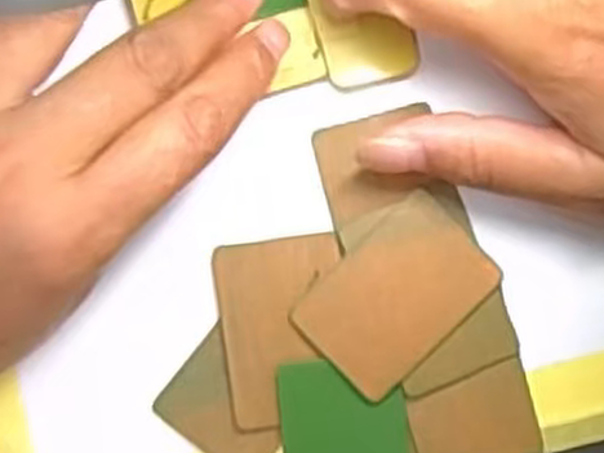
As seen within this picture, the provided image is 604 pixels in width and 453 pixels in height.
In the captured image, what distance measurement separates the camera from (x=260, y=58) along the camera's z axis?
0.262m

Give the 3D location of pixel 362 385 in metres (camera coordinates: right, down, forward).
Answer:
(0.017, 0.044, 0.282)

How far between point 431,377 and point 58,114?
124 millimetres

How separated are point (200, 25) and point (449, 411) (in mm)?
125

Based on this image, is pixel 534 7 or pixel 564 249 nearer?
pixel 534 7

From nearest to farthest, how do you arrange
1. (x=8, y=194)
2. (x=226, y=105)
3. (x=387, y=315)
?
(x=8, y=194) < (x=226, y=105) < (x=387, y=315)

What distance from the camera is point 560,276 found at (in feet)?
0.960

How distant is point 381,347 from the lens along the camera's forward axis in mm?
282

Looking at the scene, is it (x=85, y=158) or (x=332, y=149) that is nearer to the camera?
(x=85, y=158)

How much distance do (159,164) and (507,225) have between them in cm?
10.6

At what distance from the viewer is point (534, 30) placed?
0.788 ft

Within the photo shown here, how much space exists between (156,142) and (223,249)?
0.055 meters

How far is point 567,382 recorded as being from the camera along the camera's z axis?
0.949 feet

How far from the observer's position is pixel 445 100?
290 mm

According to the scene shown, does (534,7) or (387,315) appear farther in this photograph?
(387,315)

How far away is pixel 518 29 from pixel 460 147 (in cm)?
3.7

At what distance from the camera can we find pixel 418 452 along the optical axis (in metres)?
0.286

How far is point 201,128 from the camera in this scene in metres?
0.244

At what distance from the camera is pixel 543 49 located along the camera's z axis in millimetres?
241

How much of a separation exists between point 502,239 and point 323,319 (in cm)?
5.7

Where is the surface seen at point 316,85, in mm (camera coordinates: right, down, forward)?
(4, -39, 289)

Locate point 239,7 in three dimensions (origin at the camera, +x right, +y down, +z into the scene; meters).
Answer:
(-0.016, -0.058, 0.276)

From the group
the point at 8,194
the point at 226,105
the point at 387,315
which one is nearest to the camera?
the point at 8,194
